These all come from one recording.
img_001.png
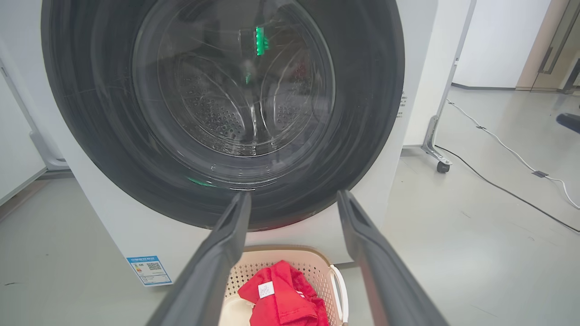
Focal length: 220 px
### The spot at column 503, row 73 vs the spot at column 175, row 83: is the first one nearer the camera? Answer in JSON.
{"estimate": false}

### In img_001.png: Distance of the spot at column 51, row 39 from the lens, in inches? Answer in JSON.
{"estimate_in": 9.1}

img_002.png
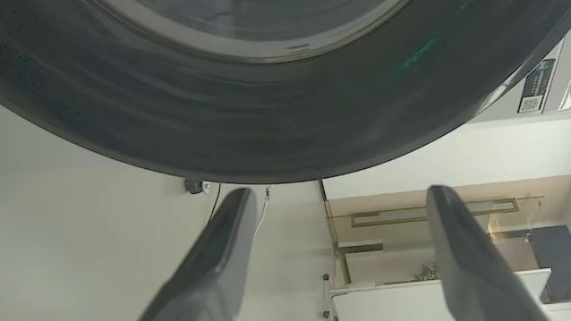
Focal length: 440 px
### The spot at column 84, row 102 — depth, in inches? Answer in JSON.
{"estimate_in": 12.4}

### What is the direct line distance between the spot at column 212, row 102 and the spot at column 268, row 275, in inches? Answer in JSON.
{"estimate_in": 70.7}

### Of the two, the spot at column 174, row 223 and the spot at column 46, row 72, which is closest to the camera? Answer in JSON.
{"estimate": "spot at column 46, row 72"}

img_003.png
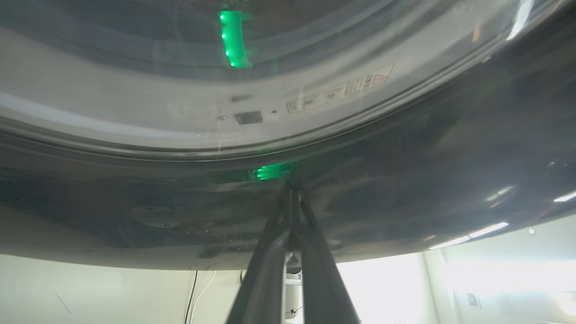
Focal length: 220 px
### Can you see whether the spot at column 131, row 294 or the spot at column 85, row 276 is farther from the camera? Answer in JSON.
{"estimate": "spot at column 131, row 294"}

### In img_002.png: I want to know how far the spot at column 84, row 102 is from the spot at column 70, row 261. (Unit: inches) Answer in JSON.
{"estimate_in": 21.0}

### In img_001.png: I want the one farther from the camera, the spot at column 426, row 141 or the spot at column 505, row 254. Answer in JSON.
{"estimate": "spot at column 426, row 141"}

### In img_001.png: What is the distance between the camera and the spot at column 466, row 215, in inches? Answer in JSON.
{"estimate_in": 31.2}

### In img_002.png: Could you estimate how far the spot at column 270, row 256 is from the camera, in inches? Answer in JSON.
{"estimate_in": 82.2}

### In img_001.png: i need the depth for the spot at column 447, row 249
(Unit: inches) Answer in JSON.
{"estimate_in": 25.9}

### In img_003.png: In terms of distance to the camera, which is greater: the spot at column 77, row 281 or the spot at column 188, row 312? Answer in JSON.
{"estimate": "spot at column 188, row 312"}

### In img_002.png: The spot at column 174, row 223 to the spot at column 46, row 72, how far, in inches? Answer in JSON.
{"estimate_in": 34.8}

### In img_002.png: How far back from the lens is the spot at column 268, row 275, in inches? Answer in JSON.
{"estimate_in": 79.7}

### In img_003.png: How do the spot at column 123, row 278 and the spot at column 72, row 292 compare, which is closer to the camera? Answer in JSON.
{"estimate": "spot at column 72, row 292"}

